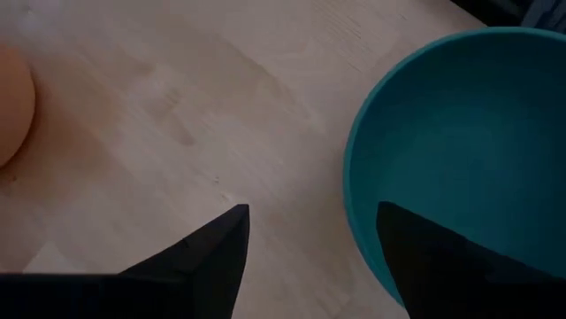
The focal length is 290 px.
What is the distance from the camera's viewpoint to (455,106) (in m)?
0.18

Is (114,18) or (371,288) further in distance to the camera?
(114,18)

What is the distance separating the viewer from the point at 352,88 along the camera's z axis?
8.53 inches

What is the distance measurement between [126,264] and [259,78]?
177mm

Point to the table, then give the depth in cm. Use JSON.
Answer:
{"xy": [177, 115], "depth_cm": 22.9}

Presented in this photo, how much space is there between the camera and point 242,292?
0.21 meters

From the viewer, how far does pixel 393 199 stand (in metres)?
0.19

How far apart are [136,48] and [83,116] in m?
0.07

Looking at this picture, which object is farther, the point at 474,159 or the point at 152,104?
the point at 152,104

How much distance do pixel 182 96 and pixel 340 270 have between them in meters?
0.18

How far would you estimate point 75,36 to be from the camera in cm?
24.6

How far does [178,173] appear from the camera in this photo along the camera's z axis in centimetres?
22.5

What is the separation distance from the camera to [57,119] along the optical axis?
0.24 m

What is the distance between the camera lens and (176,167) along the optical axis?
22.5cm

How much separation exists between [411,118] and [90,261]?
26.0 cm

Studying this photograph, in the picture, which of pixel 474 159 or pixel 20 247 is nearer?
pixel 474 159

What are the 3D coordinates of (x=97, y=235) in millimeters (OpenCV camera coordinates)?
(-147, 59, 226)

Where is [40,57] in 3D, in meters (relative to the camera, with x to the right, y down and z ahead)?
(-0.210, -0.089, 0.247)
